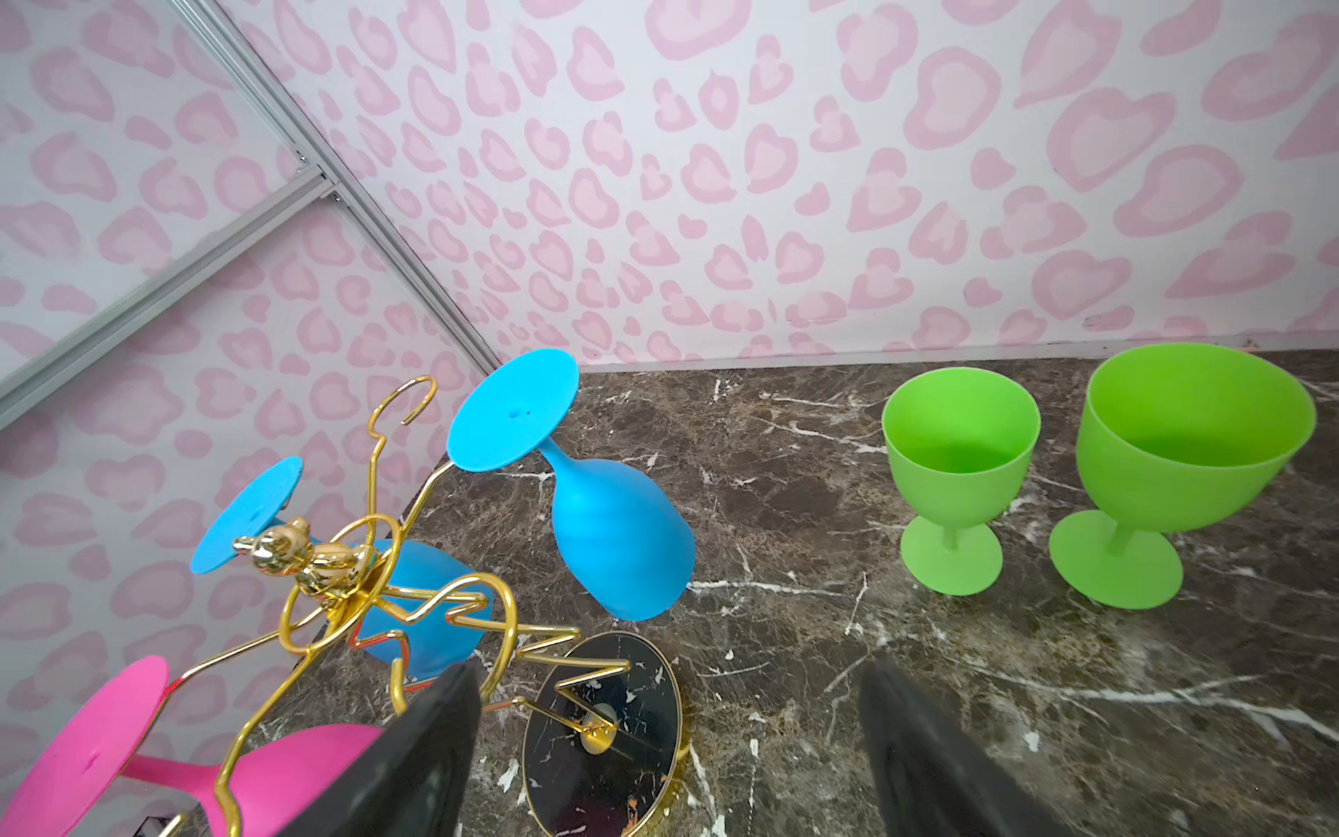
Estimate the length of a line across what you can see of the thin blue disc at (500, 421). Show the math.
Physical size: about 7.4 cm
Endpoints: (455, 463), (572, 357)
Size in the image = sqrt((572 - 455)^2 + (463 - 357)^2) = 158 px
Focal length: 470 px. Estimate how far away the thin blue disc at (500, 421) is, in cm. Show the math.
Distance from the camera = focal length * physical size / size in the image = 470 * 7.4 / 158 = 22.0 cm
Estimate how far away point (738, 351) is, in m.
0.69
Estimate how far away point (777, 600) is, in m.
0.43
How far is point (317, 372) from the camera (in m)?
0.71
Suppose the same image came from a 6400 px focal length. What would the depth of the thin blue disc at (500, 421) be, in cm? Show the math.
Distance from the camera = focal length * physical size / size in the image = 6400 * 7.4 / 158 = 299.7 cm
